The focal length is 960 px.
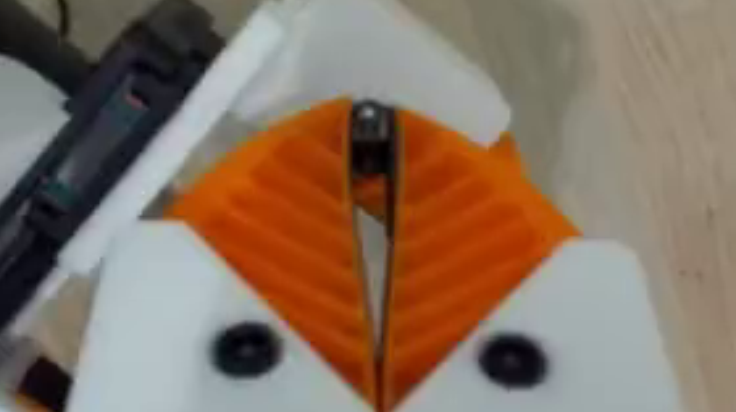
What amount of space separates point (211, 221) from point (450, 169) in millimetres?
43

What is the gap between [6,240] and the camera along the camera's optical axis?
8.05 inches

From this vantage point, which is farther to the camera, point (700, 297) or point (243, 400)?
point (700, 297)

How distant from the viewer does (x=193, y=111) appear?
0.20 metres

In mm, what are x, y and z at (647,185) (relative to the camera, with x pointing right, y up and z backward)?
(117, 9, -403)

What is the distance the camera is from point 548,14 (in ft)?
1.25

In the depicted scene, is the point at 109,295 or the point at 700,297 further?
the point at 700,297

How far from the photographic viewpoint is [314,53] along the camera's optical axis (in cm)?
20.1

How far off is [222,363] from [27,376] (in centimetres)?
13.0

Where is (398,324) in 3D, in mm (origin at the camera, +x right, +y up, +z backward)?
(5, -18, -147)

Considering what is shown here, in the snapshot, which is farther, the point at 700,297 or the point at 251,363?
the point at 700,297

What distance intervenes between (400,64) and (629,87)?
0.692 ft

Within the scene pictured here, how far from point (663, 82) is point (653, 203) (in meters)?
0.05

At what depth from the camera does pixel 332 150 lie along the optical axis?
17.6 cm

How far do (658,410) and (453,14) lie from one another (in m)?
0.28

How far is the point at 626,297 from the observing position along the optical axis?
143 millimetres

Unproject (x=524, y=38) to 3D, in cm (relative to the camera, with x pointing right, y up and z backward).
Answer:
(6.3, 6.8, -38.4)

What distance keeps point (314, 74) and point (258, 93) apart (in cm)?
1.2

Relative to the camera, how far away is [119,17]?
1.262 ft

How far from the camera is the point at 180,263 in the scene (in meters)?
0.15

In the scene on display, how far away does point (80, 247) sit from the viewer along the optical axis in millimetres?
206
